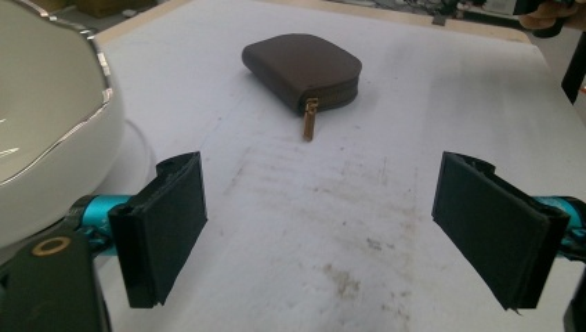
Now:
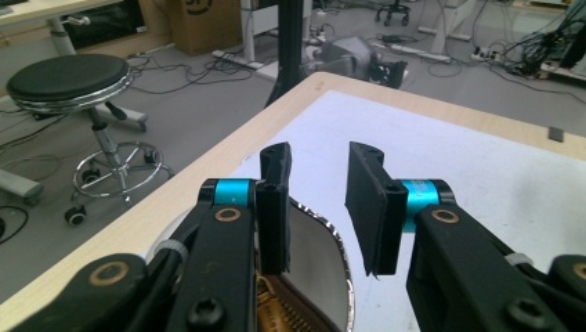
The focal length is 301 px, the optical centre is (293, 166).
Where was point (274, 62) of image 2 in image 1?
hidden
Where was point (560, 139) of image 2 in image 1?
[442, 23]
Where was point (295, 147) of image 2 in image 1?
[150, 39]
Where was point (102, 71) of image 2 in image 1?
out of view
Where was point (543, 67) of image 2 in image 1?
[459, 6]
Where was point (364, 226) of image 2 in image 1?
on the gripper
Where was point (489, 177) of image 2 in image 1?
[362, 48]
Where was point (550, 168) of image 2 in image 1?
[425, 38]
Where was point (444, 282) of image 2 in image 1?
on the gripper
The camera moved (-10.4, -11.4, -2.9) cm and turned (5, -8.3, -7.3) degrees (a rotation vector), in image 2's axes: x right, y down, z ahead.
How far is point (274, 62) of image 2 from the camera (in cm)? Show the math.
In image 1: hidden, so can't triangulate
Depth by eye ≈ 220.3 cm
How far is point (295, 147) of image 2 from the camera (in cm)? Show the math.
In image 1: (150, 39)
Lens distortion: small
Without the rotation = (150, 39) rotated by (-5, 8.3, 7.3) degrees = (218, 62)
Parallax in y = 62 - 147 = -85 px
Pixels from centre = 62 - 166 = -104 px
Depth = (focal length * move down - pixels from centre * move ahead) / parallax = (301 * (-11.4) - (-104) * (-2.9)) / (-85) = (-3431.4 - 301.6) / (-85) = -3733 / (-85) = 43.9 cm
